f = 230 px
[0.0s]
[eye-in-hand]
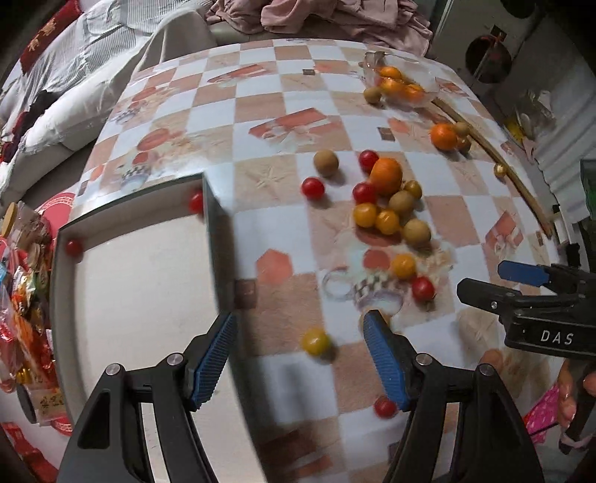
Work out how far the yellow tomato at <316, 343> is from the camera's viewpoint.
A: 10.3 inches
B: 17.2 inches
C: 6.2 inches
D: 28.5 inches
C
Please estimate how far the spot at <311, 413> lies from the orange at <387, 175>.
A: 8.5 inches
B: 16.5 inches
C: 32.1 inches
A
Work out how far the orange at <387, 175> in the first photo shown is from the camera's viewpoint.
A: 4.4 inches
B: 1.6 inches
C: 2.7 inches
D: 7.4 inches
D
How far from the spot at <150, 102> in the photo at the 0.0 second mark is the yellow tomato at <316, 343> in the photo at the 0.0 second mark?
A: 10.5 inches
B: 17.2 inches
B
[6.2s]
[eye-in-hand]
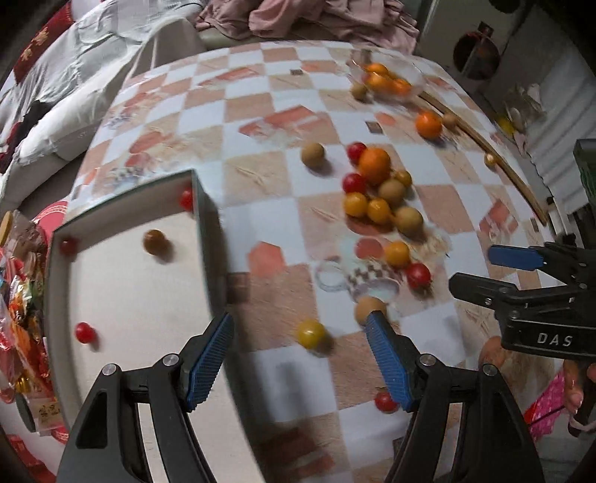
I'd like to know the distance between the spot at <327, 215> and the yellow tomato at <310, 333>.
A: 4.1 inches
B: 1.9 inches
A
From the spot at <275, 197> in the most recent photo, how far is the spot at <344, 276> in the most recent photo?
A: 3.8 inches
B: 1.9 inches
A
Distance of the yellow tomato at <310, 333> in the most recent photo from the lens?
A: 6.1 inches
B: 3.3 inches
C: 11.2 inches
A
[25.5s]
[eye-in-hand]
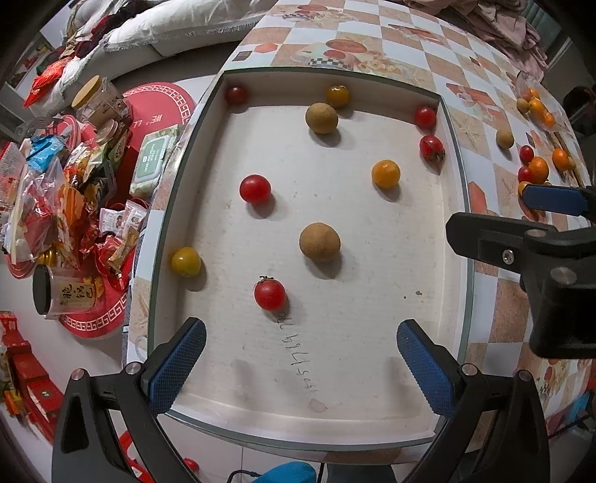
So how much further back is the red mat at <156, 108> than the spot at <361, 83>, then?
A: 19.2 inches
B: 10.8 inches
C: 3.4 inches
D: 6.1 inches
B
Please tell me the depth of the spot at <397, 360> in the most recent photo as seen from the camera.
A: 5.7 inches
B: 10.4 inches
A
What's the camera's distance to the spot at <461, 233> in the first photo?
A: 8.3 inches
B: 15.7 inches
A
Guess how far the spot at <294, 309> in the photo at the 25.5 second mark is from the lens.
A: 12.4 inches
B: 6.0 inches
B
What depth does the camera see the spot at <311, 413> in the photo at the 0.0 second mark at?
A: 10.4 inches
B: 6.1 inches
B
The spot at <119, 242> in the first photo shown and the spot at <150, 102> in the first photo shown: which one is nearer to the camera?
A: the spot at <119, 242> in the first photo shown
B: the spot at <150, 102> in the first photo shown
A
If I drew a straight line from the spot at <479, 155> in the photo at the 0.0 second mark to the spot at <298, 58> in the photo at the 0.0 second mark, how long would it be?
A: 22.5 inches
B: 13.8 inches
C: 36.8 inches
B
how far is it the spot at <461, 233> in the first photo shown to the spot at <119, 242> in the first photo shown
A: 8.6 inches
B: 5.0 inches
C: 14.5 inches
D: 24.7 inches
C
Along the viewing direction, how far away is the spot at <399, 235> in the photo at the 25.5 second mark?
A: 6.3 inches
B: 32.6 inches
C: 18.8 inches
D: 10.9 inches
A
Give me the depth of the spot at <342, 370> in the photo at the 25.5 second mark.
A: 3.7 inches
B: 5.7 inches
B
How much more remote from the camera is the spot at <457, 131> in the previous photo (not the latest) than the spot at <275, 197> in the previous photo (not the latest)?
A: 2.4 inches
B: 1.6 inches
A
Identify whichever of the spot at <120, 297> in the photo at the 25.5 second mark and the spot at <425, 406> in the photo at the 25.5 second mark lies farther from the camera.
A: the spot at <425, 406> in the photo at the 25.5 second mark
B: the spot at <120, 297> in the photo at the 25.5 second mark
B
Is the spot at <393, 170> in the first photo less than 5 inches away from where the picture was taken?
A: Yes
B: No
B
